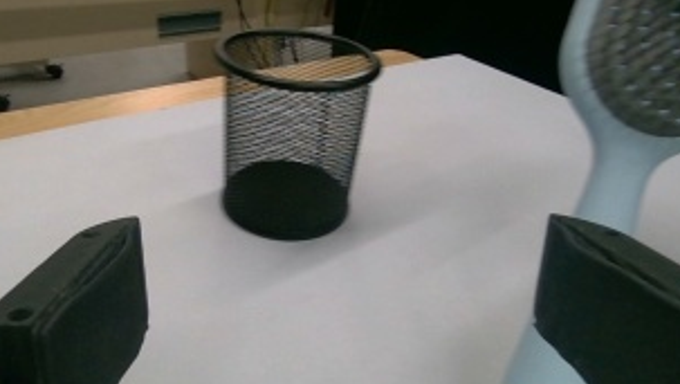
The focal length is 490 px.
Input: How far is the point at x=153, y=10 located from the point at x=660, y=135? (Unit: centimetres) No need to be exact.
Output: 145 centimetres
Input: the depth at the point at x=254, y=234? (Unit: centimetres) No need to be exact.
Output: 28 centimetres
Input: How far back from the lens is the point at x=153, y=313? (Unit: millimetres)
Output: 223 millimetres
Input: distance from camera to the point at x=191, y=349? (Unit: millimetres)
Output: 209 millimetres
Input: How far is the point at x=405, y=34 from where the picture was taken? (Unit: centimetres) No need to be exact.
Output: 137 centimetres
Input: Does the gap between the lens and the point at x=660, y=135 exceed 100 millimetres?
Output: yes
